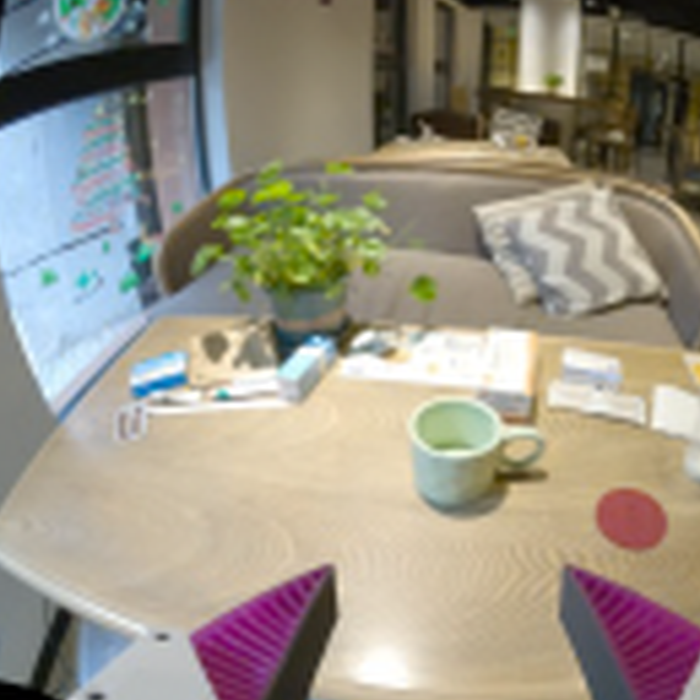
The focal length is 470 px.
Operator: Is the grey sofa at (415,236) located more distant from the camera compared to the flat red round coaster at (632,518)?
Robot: yes
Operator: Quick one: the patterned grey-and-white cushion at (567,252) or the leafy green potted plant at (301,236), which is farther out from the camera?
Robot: patterned grey-and-white cushion
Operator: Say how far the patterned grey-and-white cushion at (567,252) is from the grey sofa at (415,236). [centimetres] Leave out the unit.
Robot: 58.3
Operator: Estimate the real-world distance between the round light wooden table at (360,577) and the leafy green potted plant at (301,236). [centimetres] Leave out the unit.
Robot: 47.4
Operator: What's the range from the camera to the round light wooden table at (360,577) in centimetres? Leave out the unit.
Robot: 43.0
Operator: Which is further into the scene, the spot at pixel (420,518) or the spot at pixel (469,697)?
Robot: spot at pixel (420,518)
